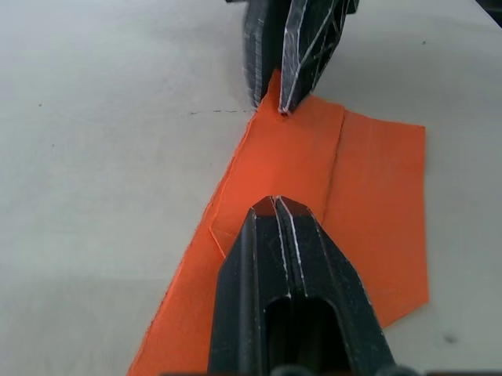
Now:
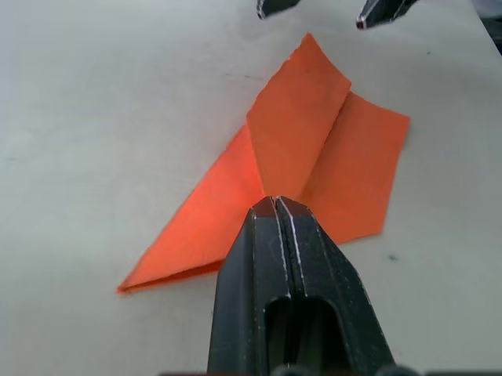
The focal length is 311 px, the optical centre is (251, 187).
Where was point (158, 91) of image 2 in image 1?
[112, 146]
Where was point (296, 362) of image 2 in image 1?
on the gripper
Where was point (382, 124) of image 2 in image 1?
[392, 141]
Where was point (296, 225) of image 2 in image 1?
on the gripper
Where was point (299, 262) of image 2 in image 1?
on the gripper
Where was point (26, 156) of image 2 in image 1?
out of view
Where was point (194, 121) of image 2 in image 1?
[161, 179]
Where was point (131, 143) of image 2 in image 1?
[82, 225]
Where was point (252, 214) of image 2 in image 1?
on the gripper
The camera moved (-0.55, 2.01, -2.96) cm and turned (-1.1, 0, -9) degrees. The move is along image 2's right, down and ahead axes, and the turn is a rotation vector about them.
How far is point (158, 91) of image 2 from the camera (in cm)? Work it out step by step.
In image 1: (112, 146)
Lens distortion: small
Corrected for the turn = (112, 146) rotated by (1.1, 0, 9) degrees = (120, 119)
Disparity in x = 120 - 158 = -38 px
Pixels from centre = 120 - 251 = -131 px
Depth = (focal length * move right - pixels from centre * move ahead) / disparity = (311 * (-0.55) - (-131) * (-2.96)) / (-38) = (-171.05 - 387.76) / (-38) = -558.81 / (-38) = 14.7 cm
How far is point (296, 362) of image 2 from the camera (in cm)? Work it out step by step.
In image 1: it moves with the camera, so can't triangulate
Depth by eye: about 6.1 cm
